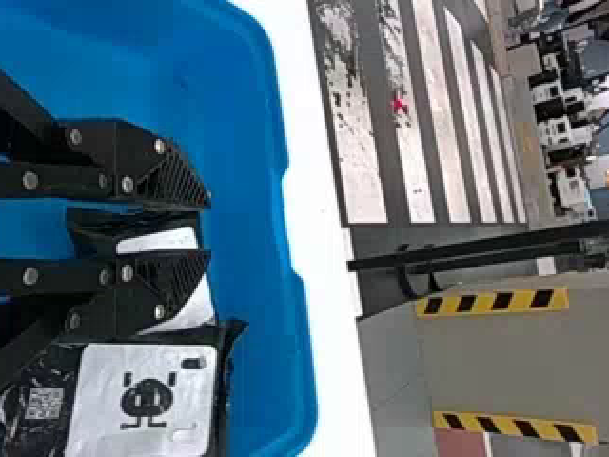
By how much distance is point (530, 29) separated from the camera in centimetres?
612.6

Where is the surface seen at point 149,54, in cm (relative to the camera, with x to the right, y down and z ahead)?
(-11.7, -13.3, 32.3)

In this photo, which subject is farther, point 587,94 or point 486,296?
point 587,94

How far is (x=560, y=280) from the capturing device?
2064 mm

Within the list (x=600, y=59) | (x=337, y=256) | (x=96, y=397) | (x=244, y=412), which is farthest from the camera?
(x=600, y=59)

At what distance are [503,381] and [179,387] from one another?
7.227 ft

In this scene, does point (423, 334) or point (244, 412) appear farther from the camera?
point (423, 334)

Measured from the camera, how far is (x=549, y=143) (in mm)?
6491

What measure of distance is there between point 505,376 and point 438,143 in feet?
6.18

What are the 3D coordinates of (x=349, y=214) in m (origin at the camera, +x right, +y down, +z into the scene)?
(0.220, -0.069, 1.995)

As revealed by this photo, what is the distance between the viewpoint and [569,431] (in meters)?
1.81

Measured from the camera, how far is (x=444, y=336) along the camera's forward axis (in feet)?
7.28

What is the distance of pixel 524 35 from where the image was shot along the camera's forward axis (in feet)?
20.33

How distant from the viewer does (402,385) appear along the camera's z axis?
2.09 m

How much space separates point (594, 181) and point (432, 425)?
582.1 centimetres

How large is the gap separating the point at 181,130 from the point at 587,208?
294.86 inches

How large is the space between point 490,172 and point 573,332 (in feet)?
9.81

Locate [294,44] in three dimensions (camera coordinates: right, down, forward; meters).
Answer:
(-0.012, -0.221, 0.497)

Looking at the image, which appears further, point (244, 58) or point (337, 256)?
point (337, 256)

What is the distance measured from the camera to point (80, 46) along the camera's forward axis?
29.4cm

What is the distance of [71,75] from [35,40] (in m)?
0.03

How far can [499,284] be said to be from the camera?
2.30m

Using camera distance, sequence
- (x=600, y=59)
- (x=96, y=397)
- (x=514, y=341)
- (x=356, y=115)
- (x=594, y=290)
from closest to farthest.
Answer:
(x=96, y=397) < (x=594, y=290) < (x=514, y=341) < (x=356, y=115) < (x=600, y=59)
